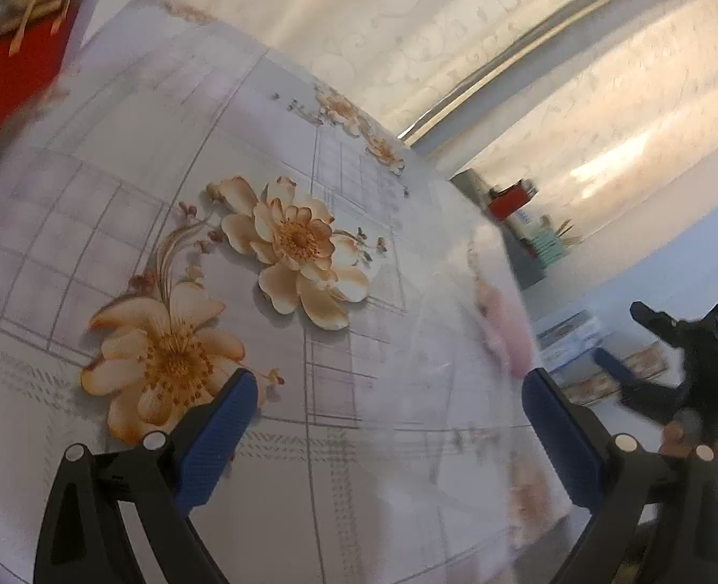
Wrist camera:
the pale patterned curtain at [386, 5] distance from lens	61.7 cm
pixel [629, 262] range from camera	102.8 cm
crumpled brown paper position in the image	crumpled brown paper not visible
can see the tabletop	1
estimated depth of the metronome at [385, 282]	no metronome in view
